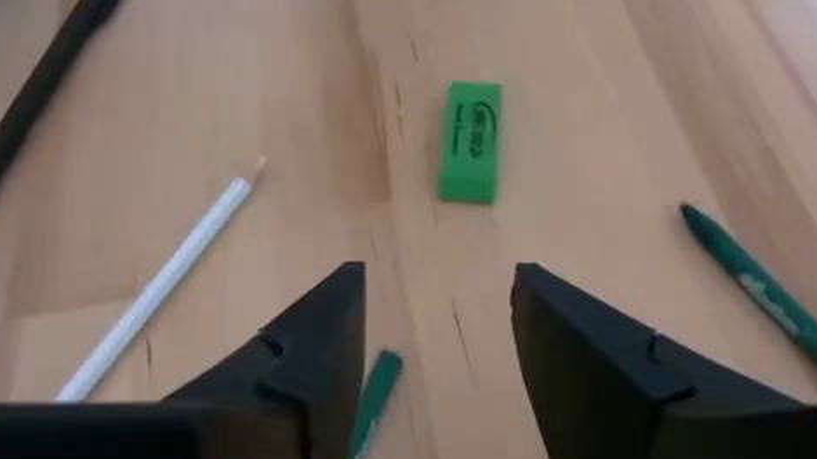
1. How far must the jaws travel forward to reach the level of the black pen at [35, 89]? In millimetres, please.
136 mm
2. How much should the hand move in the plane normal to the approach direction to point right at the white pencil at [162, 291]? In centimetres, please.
Left: 8.8 cm, down: 4.4 cm
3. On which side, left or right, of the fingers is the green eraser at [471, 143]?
Right
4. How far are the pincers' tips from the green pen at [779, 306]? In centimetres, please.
12.5 cm
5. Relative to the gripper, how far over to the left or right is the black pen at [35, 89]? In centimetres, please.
Left: 15.9 cm
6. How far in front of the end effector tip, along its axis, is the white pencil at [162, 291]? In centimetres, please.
7.0 cm
